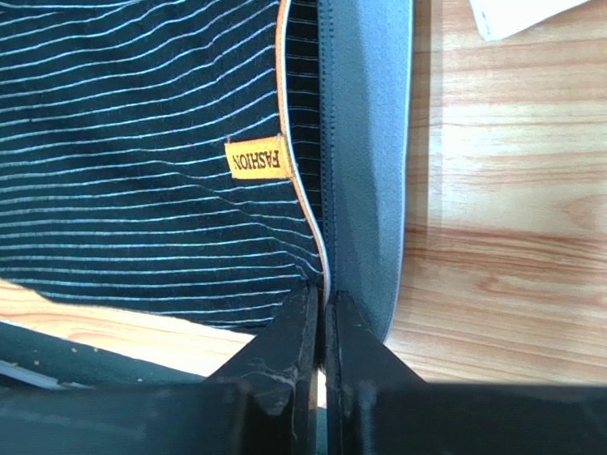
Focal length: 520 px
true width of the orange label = 1.2 centimeters
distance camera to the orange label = 15.7 centimeters
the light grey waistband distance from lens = 14.1 centimeters
